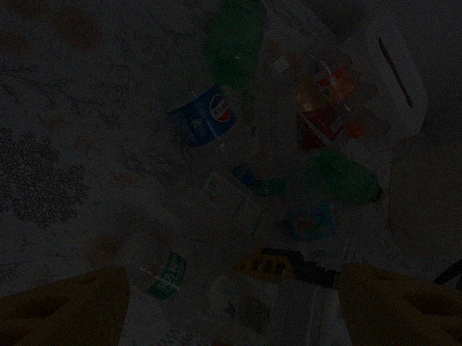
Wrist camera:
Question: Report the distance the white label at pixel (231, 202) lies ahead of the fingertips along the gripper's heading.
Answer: about 6.1 inches

